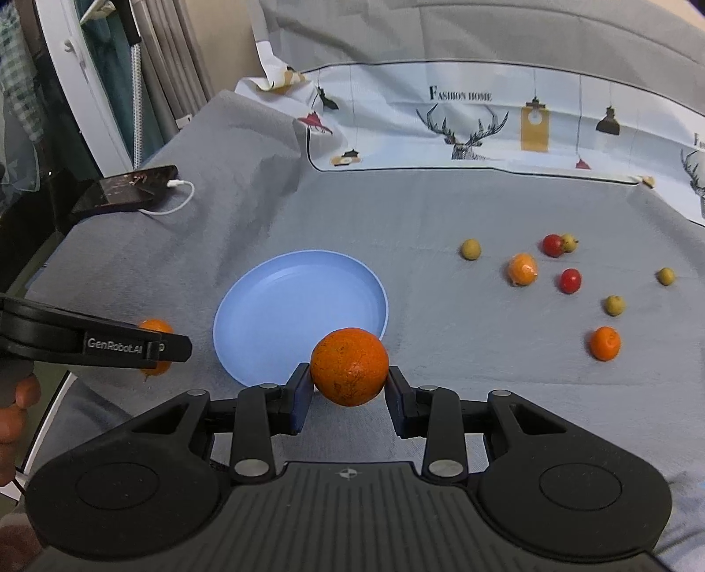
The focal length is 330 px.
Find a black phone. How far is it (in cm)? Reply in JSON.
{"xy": [138, 189], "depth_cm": 33.1}
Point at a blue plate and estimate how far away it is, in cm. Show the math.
Position in the image: (275, 314)
Edges: (215, 350), (375, 275)
Span in the image = √((375 - 215)² + (350 - 275)²) = 177 px
Physical span ≈ 20.0 cm
Depth = focal length × physical span / span in the image = 330 × 20.0 / 177 = 37.3 cm
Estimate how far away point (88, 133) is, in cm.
73.2
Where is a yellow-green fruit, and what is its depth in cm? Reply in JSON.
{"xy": [471, 251], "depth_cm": 40.9}
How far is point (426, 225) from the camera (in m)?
0.47
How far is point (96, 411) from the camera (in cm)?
24.8
